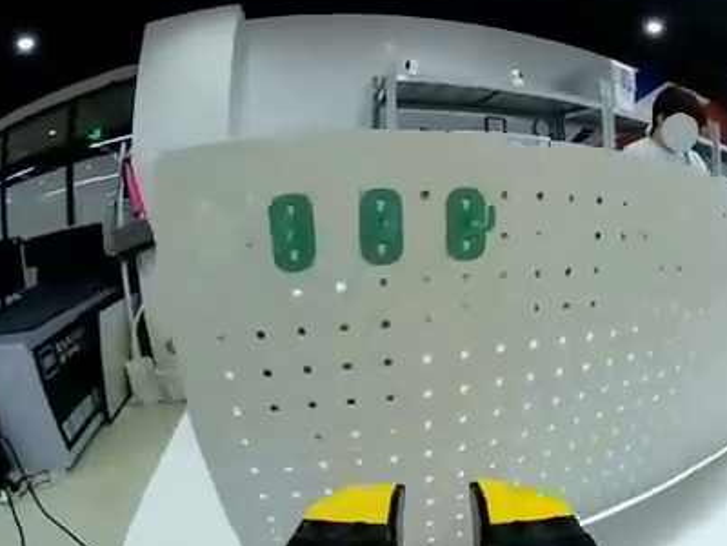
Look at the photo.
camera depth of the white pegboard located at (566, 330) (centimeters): 25
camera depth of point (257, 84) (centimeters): 242
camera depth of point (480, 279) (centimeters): 23
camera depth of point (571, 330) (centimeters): 25
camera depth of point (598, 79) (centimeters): 214
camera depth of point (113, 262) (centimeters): 221
